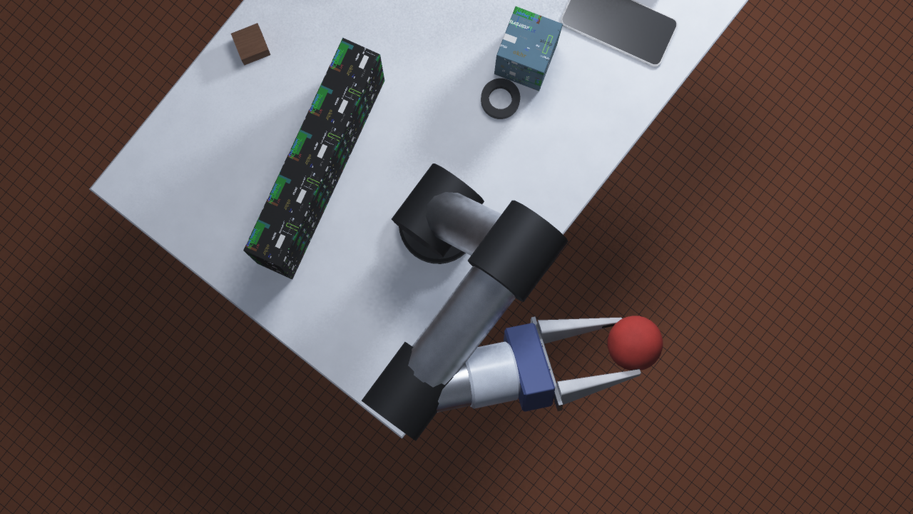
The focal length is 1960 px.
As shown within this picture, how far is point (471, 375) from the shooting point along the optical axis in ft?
7.823

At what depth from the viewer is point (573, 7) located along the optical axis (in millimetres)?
2726

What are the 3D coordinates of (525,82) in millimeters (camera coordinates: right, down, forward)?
(95, -240, 2698)

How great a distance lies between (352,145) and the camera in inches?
105.49

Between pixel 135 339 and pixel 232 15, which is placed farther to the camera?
pixel 135 339

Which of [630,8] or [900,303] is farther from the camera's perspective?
[900,303]

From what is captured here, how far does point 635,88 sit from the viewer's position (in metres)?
2.724

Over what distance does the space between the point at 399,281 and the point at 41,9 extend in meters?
1.081

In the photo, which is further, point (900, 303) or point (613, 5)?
point (900, 303)

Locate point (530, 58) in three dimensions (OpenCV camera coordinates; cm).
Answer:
(9.7, -26.1, 258.9)

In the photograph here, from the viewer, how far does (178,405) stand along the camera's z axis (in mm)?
3364

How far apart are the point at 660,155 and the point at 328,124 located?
1.022 m

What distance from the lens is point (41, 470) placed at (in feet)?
10.998

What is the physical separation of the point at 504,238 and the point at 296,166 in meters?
0.353

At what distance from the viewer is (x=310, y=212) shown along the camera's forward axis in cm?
255.7

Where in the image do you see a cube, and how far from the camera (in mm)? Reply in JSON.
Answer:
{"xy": [250, 43], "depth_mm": 2687}

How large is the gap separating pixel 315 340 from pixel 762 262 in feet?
3.321

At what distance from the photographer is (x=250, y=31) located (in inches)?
105.85
